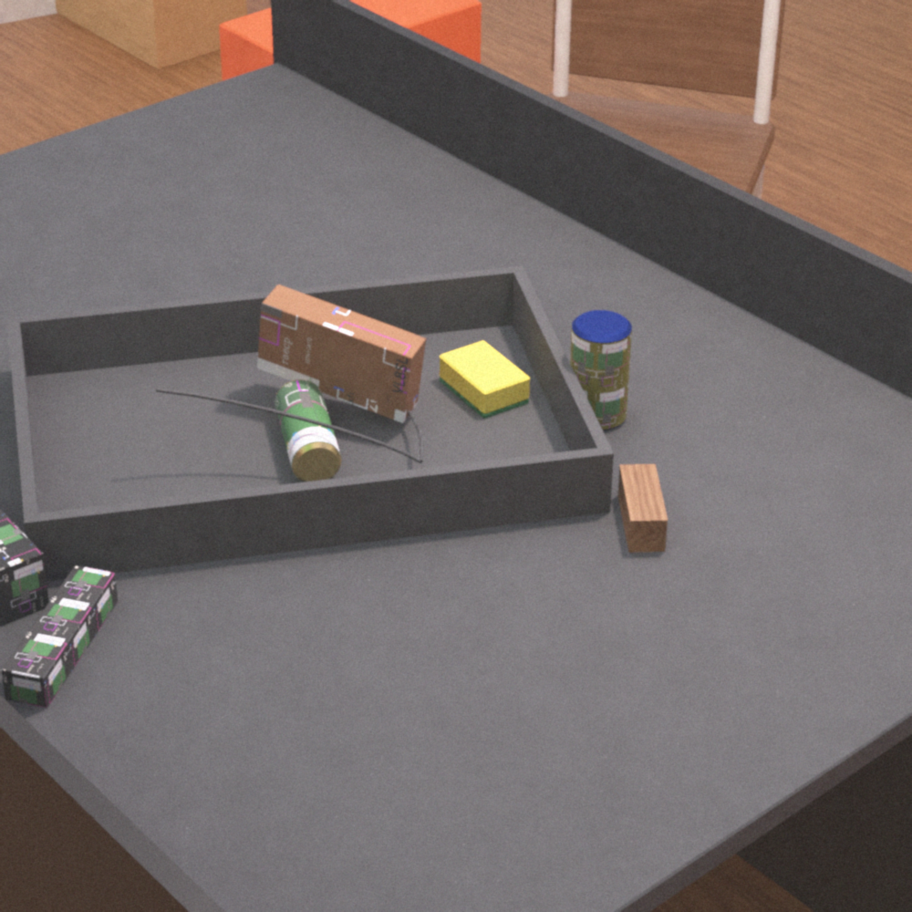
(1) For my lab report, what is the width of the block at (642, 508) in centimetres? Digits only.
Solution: 4
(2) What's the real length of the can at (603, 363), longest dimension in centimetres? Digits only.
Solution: 12
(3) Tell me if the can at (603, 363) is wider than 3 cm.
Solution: yes
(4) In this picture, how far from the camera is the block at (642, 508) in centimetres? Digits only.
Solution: 220
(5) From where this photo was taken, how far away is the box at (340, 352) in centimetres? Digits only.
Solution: 234
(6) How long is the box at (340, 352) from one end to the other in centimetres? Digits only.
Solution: 19
